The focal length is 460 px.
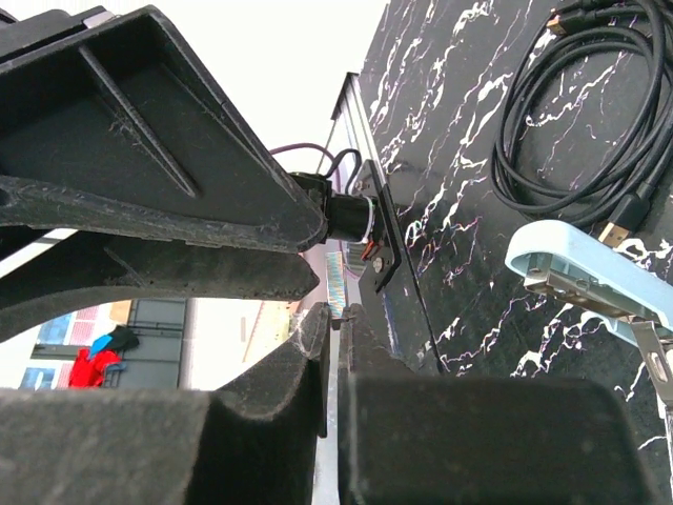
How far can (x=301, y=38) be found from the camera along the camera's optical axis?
2.389 ft

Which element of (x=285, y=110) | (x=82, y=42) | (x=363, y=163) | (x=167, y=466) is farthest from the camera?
(x=285, y=110)

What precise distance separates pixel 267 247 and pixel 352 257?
1.792 feet

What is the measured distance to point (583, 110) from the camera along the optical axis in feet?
0.980

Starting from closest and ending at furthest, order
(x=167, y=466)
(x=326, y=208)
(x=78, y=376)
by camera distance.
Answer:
1. (x=167, y=466)
2. (x=326, y=208)
3. (x=78, y=376)

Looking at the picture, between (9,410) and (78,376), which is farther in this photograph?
(78,376)

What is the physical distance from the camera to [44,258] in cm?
16.3

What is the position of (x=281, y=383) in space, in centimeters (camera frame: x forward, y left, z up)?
(8.0, 1.0, -2.3)

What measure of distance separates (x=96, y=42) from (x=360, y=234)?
47.6 centimetres

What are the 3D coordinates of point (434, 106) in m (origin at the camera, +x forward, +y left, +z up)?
(0.498, -0.109, 0.160)

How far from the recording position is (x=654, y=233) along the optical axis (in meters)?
0.240

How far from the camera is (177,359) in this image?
246.1 centimetres

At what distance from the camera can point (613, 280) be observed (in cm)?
17.4

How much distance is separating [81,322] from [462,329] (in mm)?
2626

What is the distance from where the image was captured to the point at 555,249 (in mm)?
170

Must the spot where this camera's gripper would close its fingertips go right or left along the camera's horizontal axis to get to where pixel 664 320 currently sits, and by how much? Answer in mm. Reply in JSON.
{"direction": "right", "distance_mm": 136}

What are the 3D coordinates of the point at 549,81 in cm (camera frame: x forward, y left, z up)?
(33.3, -16.0, 12.8)

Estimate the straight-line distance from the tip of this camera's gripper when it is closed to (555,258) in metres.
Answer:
0.090

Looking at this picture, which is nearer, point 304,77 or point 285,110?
point 304,77

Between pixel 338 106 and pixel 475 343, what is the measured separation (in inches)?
23.27

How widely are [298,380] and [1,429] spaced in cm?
5.2

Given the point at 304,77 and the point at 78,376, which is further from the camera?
the point at 78,376

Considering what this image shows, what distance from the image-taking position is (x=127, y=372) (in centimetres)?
239.7

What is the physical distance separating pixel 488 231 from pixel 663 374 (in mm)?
203

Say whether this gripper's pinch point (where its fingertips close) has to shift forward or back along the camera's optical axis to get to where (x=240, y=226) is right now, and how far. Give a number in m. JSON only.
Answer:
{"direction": "back", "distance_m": 0.023}

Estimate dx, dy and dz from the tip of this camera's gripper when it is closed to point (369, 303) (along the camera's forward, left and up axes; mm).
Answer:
(451, -44, -48)

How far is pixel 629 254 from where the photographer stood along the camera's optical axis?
25.3 cm
